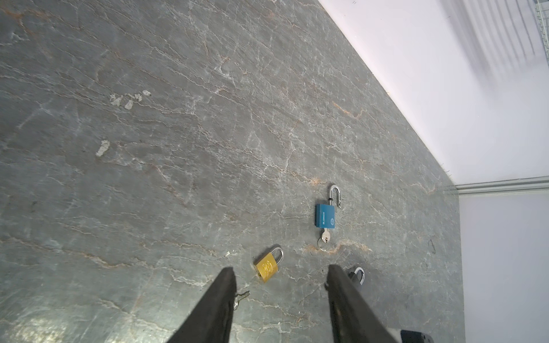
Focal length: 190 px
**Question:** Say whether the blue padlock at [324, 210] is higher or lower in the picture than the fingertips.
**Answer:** In the picture, the blue padlock at [324, 210] appears higher than the fingertips.

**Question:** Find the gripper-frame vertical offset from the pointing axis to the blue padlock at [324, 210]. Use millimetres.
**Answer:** The gripper's vertical error to the blue padlock at [324, 210], expressed in its own frame, is 107 mm down.

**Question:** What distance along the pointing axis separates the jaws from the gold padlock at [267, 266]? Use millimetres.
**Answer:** The approach-axis offset between the TCP and the gold padlock at [267, 266] is 105 mm.

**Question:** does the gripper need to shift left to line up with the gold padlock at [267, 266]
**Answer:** yes

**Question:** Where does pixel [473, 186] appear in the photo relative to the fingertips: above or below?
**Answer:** In the photo, pixel [473, 186] is above the fingertips.

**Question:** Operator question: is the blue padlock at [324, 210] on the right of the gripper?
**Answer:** yes

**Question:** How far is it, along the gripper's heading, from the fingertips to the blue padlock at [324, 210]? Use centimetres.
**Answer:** Measured along the approach axis, the fingertips are short of the blue padlock at [324, 210] by 18.7 cm.

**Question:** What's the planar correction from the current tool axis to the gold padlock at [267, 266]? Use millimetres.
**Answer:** To line the gripper up with the gold padlock at [267, 266] in its own frame, it should move 11 mm to the left and 123 mm down.

